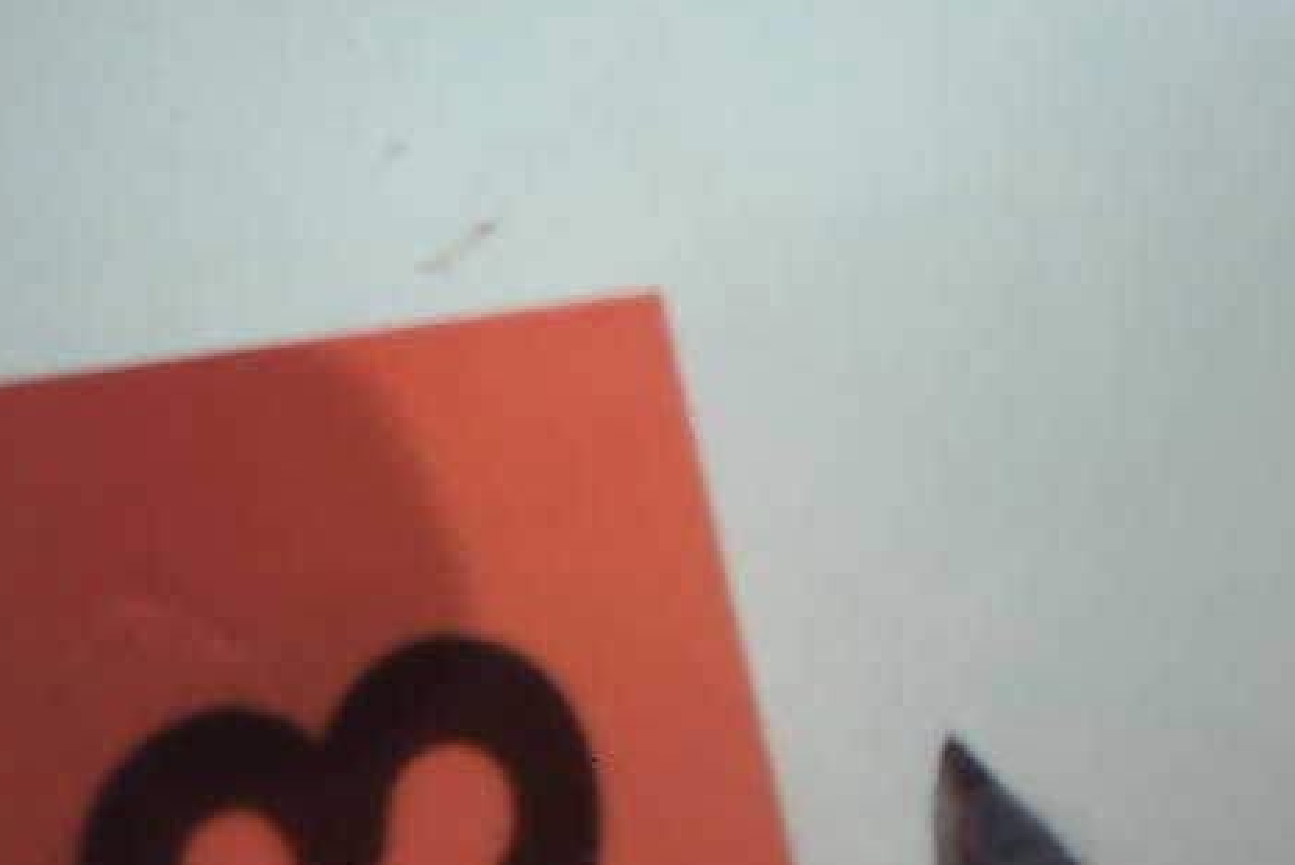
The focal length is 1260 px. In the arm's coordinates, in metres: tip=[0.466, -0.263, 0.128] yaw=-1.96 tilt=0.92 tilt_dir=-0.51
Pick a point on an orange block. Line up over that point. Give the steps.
Orange block: at (334, 643)
Spot straight below the gripper: (492, 792)
Offset right in the image ~ -0.012 m
Offset up in the image ~ 0.008 m
Image right, in the arm's axes = (cos(yaw), sin(yaw)) = (cos(-1.96), sin(-1.96)) = (-0.379, -0.925)
Image up, in the arm's axes = (-sin(yaw), cos(yaw)) = (0.925, -0.379)
Move = offset right * image right + offset up * image up = -0.012 * (-0.379, -0.925) + 0.008 * (0.925, -0.379) = (0.012, 0.008) m
Goal = tip + move = (0.466, -0.263) + (0.012, 0.008) = (0.478, -0.255) m
Length of the move = sqrt(0.012**2 + 0.008**2) = 0.014 m
Lined up to begin with (within 0.02 m)? 0.014 < 0.02, so yes
